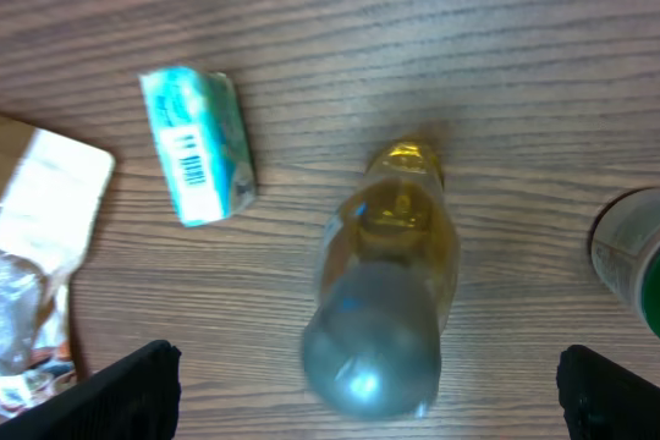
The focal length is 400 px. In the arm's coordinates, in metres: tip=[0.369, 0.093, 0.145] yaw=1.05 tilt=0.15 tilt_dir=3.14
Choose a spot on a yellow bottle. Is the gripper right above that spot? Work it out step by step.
Yellow bottle: at (389, 257)
Where the gripper would land: (378, 362)
Offset right in the picture: about 0.001 m
Offset up in the picture: about 0.022 m
Picture right, in the arm's axes = (cos(yaw), sin(yaw)) = (cos(1.05), sin(1.05)) = (0.498, 0.867)
Picture up, in the arm's axes = (-sin(yaw), cos(yaw)) = (-0.867, 0.498)
Move = offset right * picture right + offset up * picture up = 0.001 * (0.498, 0.867) + 0.022 * (-0.867, 0.498) = (-0.019, 0.012) m
New position = tip + move = (0.369, 0.093) + (-0.019, 0.012) = (0.350, 0.105) m
Distance to move = sqrt((-0.019)^2 + 0.012^2) = 0.022 m
Lined up (within 0.02 m)? 0.022 >= 0.02, so no
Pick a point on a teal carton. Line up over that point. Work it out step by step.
Teal carton: at (196, 121)
Where the gripper would land: (378, 362)
Offset right in the picture: about -0.097 m
Offset up in the picture: about 0.049 m
Picture right, in the arm's axes = (cos(yaw), sin(yaw)) = (cos(1.05), sin(1.05)) = (0.498, 0.867)
Picture up, in the arm's axes = (-sin(yaw), cos(yaw)) = (-0.867, 0.498)
Move = offset right * picture right + offset up * picture up = -0.097 * (0.498, 0.867) + 0.049 * (-0.867, 0.498) = (-0.091, -0.060) m
New position = tip + move = (0.369, 0.093) + (-0.091, -0.060) = (0.278, 0.033) m
Distance to move = sqrt((-0.091)^2 + (-0.060)^2) = 0.109 m
Already lined up (within 0.02 m)? 0.109 >= 0.02, so no
